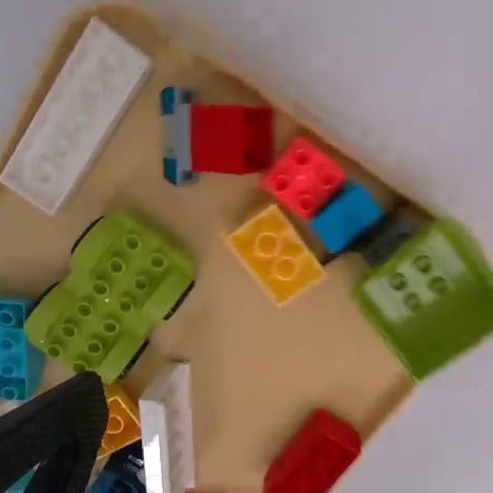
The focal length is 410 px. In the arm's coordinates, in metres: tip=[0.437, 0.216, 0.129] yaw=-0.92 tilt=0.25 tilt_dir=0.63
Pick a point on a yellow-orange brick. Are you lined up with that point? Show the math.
Yellow-orange brick: at (274, 256)
Going straight down, the gripper lands at: (302, 254)
Offset right in the image ≈ -0.016 m
Offset up in the image ≈ -0.001 m
Image right, in the arm's axes = (cos(yaw), sin(yaw)) = (cos(-0.92), sin(-0.92)) = (0.606, -0.796)
Image up, in the arm's axes = (-sin(yaw), cos(yaw)) = (0.796, 0.606)
Move = offset right × image right + offset up × image up = -0.016 × (0.606, -0.796) + (-0.001) × (0.796, 0.606) = (-0.010, 0.012) m
New position = tip + move = (0.437, 0.216) + (-0.010, 0.012) = (0.427, 0.228) m
Distance to move = √((-0.010)² + 0.012²) = 0.016 m
Lined up (within 0.02 m)? 0.016 < 0.02, so yes
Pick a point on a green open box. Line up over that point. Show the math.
Green open box: at (438, 298)
Going straight down, the gripper lands at: (302, 254)
Offset right in the image ≈ 0.071 m
Offset up in the image ≈ -0.020 m
Image right, in the arm's axes = (cos(yaw), sin(yaw)) = (cos(-0.92), sin(-0.92)) = (0.606, -0.796)
Image up, in the arm's axes = (-sin(yaw), cos(yaw)) = (0.796, 0.606)
Move = offset right × image right + offset up × image up = 0.071 × (0.606, -0.796) + (-0.020) × (0.796, 0.606) = (0.027, -0.069) m
New position = tip + move = (0.437, 0.216) + (0.027, -0.069) = (0.464, 0.147) m
Distance to move = √(0.027² + (-0.069)²) = 0.074 m
Lined up already (within 0.02 m)? 0.074 ≥ 0.02, so no
